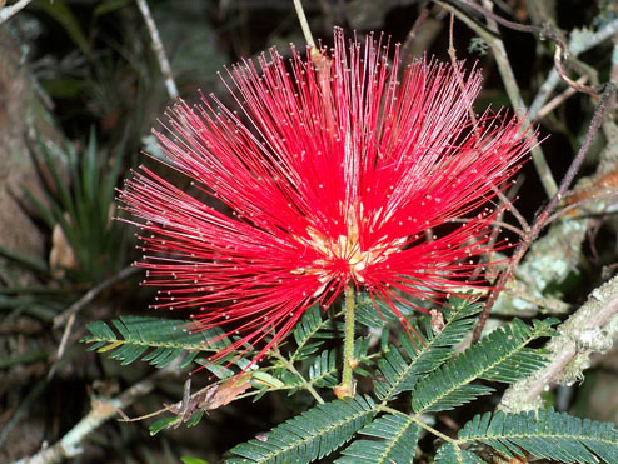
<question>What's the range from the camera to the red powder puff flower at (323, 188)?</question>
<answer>16.9 centimetres</answer>
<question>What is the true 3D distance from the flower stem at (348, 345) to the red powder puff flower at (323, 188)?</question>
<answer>2.8 centimetres</answer>
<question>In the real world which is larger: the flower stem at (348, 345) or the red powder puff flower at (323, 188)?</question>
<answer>the red powder puff flower</answer>
